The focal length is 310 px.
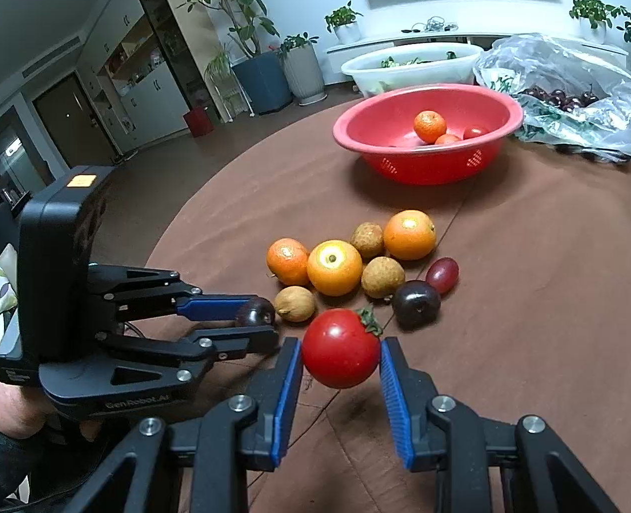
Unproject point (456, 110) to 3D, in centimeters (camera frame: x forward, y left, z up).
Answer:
(31.2, -16.6, 17.9)

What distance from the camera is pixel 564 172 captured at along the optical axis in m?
0.221

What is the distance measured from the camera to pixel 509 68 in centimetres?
28.2

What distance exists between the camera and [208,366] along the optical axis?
153 mm

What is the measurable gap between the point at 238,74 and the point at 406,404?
2.819 meters

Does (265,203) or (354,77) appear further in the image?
(354,77)

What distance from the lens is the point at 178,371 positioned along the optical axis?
0.136 metres

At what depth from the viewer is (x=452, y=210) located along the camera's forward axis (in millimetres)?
237

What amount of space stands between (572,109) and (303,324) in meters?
0.365

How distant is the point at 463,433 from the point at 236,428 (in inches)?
2.24

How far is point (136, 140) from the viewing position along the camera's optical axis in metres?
4.081

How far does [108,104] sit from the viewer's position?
3802 millimetres

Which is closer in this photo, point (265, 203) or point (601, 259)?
point (601, 259)

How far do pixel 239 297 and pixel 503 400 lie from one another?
0.582 feet

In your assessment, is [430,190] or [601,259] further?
[430,190]

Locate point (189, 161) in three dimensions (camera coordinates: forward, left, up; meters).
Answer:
(2.359, 1.071, 0.800)

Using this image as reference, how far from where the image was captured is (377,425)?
142mm
